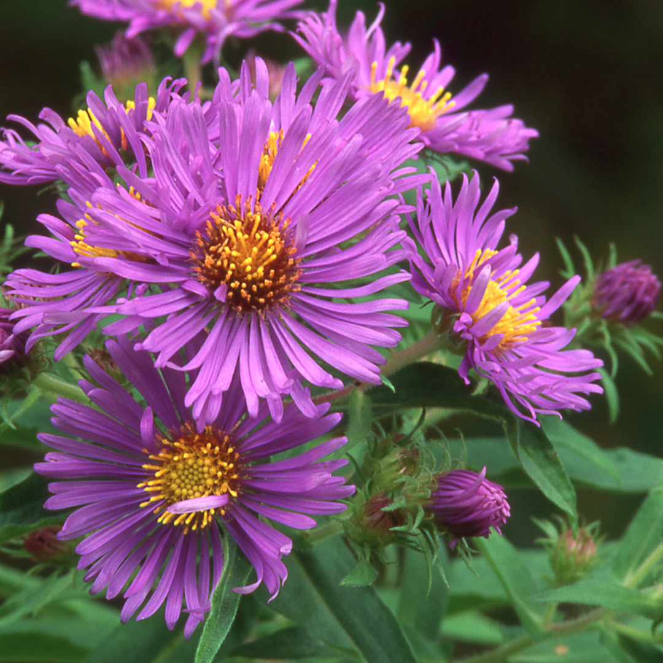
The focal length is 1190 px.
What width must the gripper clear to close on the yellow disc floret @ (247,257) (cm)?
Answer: Just about 1.2cm.
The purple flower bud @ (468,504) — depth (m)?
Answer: Roughly 0.132m from the viewpoint.
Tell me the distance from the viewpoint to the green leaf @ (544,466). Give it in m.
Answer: Estimated at 0.142m.
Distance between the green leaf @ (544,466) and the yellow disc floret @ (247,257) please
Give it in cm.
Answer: I'd say 4.3cm.
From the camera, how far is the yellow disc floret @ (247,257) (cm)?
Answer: Estimated at 13.8cm.
